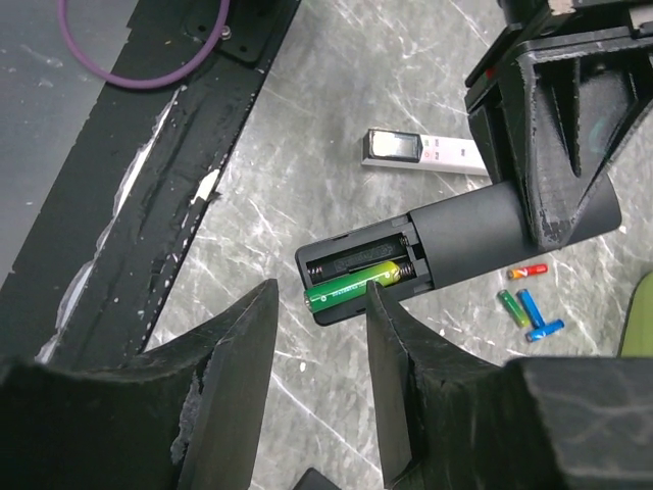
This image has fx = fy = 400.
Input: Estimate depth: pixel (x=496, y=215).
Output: 18.1 cm
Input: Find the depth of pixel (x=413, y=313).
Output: 39.6 cm
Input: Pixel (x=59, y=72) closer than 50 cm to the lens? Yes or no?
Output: yes
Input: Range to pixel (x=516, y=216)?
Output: 18.1 cm
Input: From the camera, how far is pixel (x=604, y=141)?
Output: 17.7 cm
